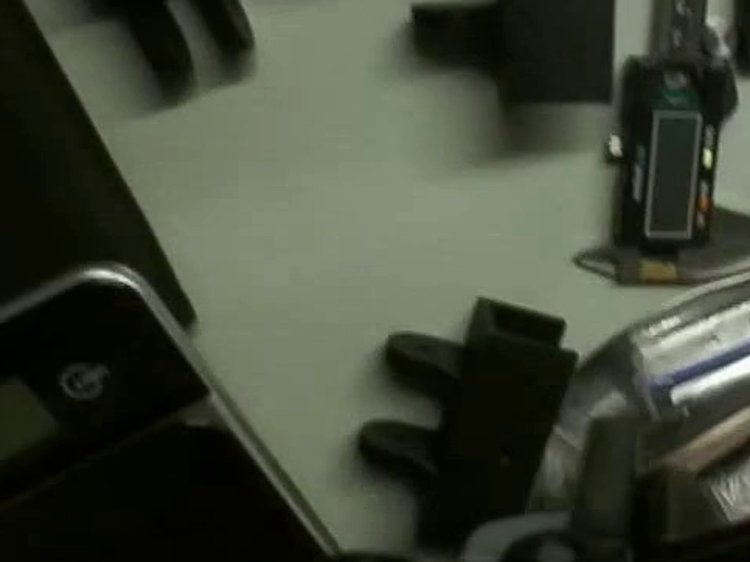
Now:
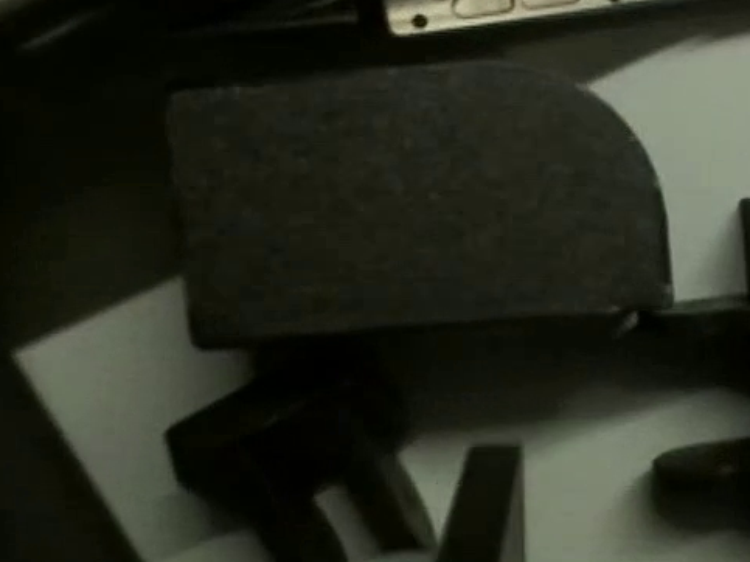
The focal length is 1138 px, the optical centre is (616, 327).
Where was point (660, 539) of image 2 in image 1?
[417, 68]
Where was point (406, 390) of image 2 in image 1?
out of view
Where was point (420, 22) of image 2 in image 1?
out of view
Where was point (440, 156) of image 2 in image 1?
out of view
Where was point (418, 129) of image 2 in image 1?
out of view
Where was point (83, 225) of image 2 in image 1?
out of view
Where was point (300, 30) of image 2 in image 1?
out of view
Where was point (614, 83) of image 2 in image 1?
out of view
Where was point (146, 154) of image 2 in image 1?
out of view
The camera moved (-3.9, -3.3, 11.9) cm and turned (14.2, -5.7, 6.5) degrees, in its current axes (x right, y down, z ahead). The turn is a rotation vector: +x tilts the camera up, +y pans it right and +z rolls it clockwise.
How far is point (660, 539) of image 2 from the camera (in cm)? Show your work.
In image 1: (417, 68)
Lens distortion: small
With the camera's turn undone = (417, 68) rotated by (-14.2, 5.7, -6.5) degrees = (524, 372)
Disparity in y = 372 - 539 = -167 px
Pixels from centre = 372 - 327 = 45 px
Depth = (focal length * move down - pixels from centre * move ahead) / disparity = (1138 * (-3.3) - 45 * 11.9) / (-167) = (-3755.4 - 535.5) / (-167) = -4290.9 / (-167) = 25.7 cm
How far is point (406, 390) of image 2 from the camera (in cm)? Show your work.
In image 1: out of view, so can't triangulate
Depth ≈ 24.4 cm
